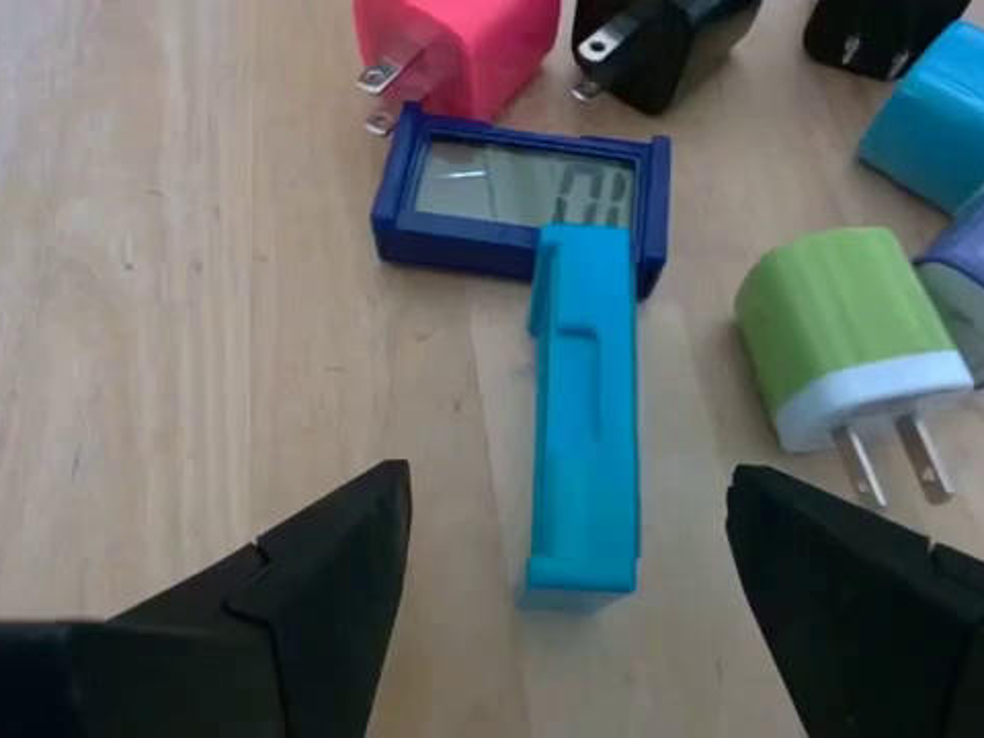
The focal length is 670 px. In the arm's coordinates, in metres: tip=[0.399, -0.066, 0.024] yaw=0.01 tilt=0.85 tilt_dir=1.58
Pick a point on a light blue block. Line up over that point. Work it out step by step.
Light blue block: pixel (583, 300)
Spot straight below the gripper: (567, 488)
Offset right in the picture ≈ 0.003 m
Offset up in the picture ≈ 0.028 m
Picture right, in the arm's axes = (cos(yaw), sin(yaw)) = (cos(0.01), sin(0.01)) = (1.000, 0.010)
Picture up, in the arm's axes = (-sin(yaw), cos(yaw)) = (-0.010, 1.000)
Move = offset right * picture right + offset up * picture up = 0.003 * (1.000, 0.010) + 0.028 * (-0.010, 1.000) = (0.003, 0.028) m
Goal = tip + move = (0.399, -0.066) + (0.003, 0.028) = (0.402, -0.038) m
Distance to move = sqrt(0.003^2 + 0.028^2) = 0.028 m
Lined up before the move (within 0.02 m)? 0.028 >= 0.02, so no
